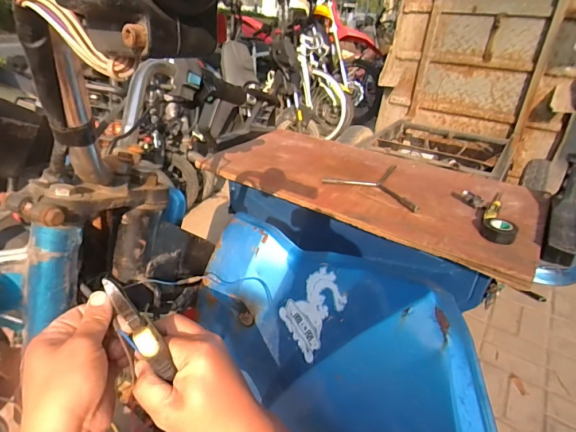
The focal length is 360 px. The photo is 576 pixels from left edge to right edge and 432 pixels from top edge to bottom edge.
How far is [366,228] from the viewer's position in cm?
72.2

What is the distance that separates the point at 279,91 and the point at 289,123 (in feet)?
0.809

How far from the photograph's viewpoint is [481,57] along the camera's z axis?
1720 millimetres

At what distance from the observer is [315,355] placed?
0.371 meters

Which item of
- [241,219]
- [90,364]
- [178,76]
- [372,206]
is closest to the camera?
[90,364]

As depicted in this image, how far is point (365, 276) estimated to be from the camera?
0.369 m

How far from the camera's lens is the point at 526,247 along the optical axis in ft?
2.100

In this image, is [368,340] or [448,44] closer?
[368,340]

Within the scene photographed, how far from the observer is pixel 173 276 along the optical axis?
44.7 centimetres

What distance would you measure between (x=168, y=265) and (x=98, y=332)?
0.452ft

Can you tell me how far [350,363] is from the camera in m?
0.350

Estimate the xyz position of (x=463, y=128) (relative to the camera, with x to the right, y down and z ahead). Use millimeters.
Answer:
(884, -441, 1814)

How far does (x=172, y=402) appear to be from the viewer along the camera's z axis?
10.74 inches

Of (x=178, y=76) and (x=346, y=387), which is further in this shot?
(x=178, y=76)

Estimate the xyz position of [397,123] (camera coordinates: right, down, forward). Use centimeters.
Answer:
(54.0, -45.5, 177.7)

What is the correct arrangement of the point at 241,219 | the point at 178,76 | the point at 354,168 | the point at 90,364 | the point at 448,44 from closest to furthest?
the point at 90,364, the point at 241,219, the point at 178,76, the point at 354,168, the point at 448,44

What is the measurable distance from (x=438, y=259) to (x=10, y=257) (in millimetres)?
693

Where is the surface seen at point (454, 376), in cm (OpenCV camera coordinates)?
(13.8, 13.3, 29.9)

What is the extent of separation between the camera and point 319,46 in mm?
2654

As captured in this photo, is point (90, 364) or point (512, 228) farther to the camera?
point (512, 228)

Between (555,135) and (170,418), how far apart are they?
1.890 metres

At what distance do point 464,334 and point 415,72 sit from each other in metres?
1.858

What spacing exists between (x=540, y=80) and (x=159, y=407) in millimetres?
1955
